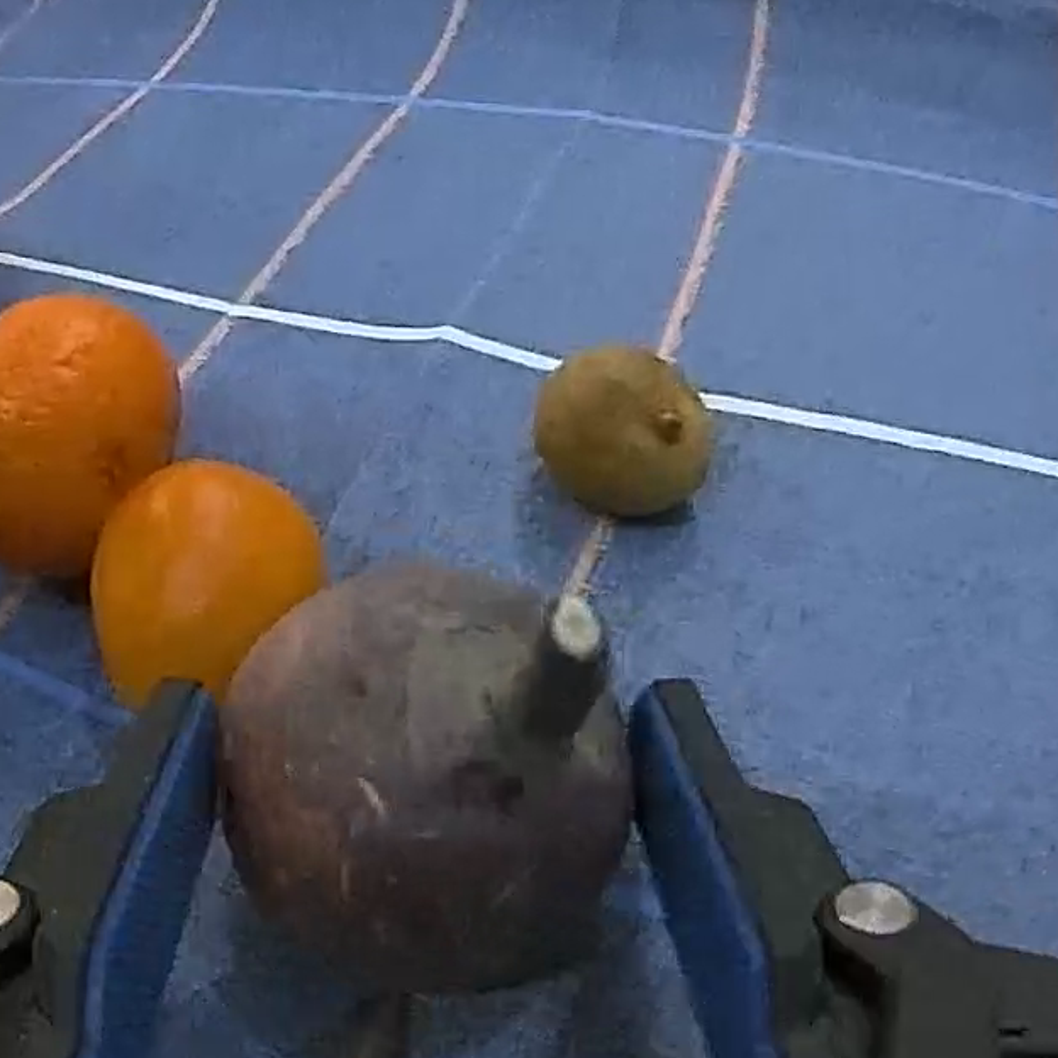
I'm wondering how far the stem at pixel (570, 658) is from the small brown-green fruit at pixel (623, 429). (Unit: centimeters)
approx. 7.3 cm
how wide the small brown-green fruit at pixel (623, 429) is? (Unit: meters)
approx. 0.028 m
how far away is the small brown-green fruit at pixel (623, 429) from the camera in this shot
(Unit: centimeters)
approx. 15.7 cm
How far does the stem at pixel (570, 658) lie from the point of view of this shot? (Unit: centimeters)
approx. 8.9 cm
